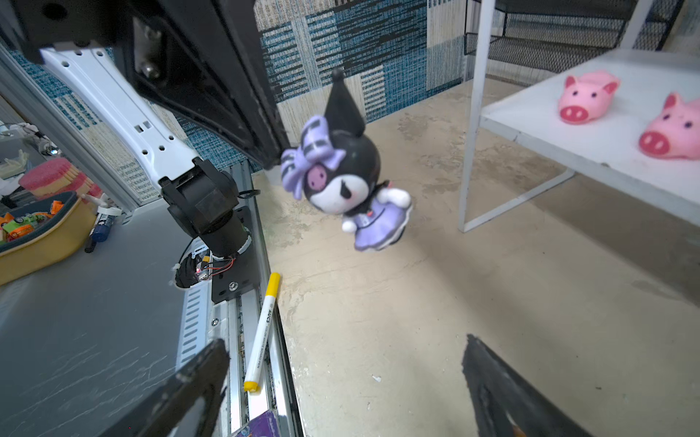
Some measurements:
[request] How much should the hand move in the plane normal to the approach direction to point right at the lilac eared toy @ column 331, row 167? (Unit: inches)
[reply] Left: 0.2 inches, up: 2.4 inches
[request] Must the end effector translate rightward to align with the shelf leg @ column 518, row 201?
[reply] Yes
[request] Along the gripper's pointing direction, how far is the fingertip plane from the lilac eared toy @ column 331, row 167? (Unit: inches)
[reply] 1.1 inches
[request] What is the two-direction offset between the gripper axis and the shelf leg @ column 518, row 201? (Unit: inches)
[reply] Right: 10.3 inches, down: 2.4 inches
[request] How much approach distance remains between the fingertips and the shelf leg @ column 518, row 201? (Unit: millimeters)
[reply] 272 millimeters
